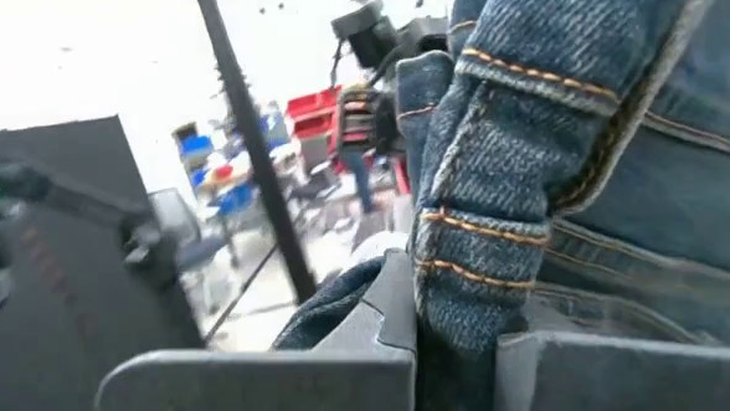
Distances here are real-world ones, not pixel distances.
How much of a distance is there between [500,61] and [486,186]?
0.022 m

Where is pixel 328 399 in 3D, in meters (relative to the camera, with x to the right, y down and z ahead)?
(-0.003, 0.017, 0.035)

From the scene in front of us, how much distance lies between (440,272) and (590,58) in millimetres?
44

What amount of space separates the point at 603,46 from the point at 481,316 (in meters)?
0.049

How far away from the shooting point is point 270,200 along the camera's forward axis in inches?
27.80

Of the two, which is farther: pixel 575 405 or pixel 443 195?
pixel 443 195

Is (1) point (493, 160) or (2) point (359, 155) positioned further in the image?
(2) point (359, 155)

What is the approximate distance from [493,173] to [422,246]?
1.8 cm

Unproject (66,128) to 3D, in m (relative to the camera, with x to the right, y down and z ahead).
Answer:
(-1.927, -0.498, 2.640)

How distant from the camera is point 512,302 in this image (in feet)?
0.227

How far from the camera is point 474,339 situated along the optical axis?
6.5 centimetres

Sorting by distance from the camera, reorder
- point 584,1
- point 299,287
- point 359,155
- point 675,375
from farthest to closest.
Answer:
point 299,287, point 359,155, point 584,1, point 675,375

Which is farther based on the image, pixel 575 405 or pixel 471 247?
pixel 471 247

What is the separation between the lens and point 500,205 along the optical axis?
71 millimetres

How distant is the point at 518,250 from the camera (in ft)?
0.227

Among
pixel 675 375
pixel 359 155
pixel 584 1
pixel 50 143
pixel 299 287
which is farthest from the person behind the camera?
pixel 50 143

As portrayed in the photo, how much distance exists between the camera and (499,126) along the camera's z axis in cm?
7.0

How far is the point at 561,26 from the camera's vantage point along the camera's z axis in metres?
0.065

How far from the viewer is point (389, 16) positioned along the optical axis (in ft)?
1.464

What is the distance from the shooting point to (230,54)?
0.622 m

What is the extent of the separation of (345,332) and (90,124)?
131.97 inches

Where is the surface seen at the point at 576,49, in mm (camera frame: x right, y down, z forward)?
(35, -26, 65)

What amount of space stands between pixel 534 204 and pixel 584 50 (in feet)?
0.089
